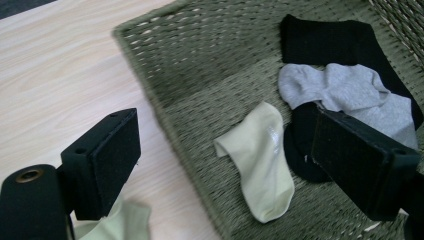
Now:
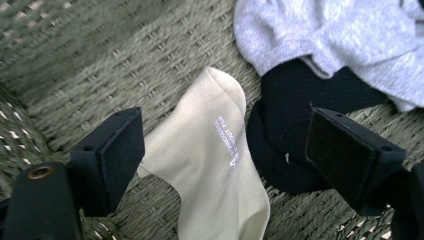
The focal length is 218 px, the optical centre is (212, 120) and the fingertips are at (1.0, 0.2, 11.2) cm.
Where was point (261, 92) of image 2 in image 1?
[291, 119]
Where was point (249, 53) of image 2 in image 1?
[286, 96]
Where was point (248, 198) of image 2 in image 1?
[281, 180]
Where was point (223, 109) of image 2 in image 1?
[272, 122]
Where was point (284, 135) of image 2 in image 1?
[305, 143]
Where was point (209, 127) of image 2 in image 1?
[262, 132]
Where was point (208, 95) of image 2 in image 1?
[263, 115]
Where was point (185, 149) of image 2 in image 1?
[248, 143]
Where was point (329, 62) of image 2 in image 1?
[331, 106]
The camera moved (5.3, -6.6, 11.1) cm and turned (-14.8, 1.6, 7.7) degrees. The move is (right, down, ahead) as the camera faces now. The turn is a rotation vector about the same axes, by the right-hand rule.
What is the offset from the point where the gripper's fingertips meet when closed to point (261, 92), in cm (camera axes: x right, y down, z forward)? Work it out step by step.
Same point in image 1: (291, 119)
Lens distortion: small
With the camera's turn undone = (291, 119) rotated by (14.8, -1.6, -7.7) degrees = (283, 51)
Shift in y = 51 - 92 = -41 px
Pixels from centre = 51 - 120 = -69 px
Depth = (focal length * move down - pixels from centre * move ahead) / shift = (218 * (-6.6) - (-69) * 11.1) / (-41) = (-1438.8 - (-765.9)) / (-41) = -672.9 / (-41) = 16.4 cm
Right of the camera = (x - centre x) * depth / focal length = (261 - 212) * 16.4 / 218 = 3.7 cm
Down from the camera = (y - centre y) * depth / focal length = (92 - 120) * 16.4 / 218 = -2.1 cm
From the fingertips = (right, down, depth) - fingertips = (3.7, -2.1, 16.4) - (1.0, 0.2, 11.2) = (2.7, -2.3, 5.2) cm
Would the fingertips close on that exact spot? no
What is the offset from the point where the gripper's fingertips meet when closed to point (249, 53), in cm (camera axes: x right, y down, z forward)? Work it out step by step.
Same point in image 1: (286, 96)
Lens distortion: small
With the camera's turn undone = (286, 96) rotated by (14.8, -1.6, -7.7) degrees = (276, 26)
Shift in x = 276 - 249 = 27 px
Pixels from centre = 276 - 212 = 64 px
Depth = (focal length * move right - pixels from centre * move ahead) / shift = (218 * 5.3 - 64 * 11.1) / 27 = (1155.4 - 710.4) / 27 = 445 / 27 = 16.5 cm
Right of the camera = (x - centre x) * depth / focal length = (249 - 212) * 16.5 / 218 = 2.8 cm
Down from the camera = (y - centre y) * depth / focal length = (53 - 120) * 16.5 / 218 = -5.1 cm
From the fingertips = (right, down, depth) - fingertips = (2.8, -5.1, 16.5) - (1.0, 0.2, 11.2) = (1.8, -5.3, 5.3) cm
Would the fingertips close on that exact spot? no
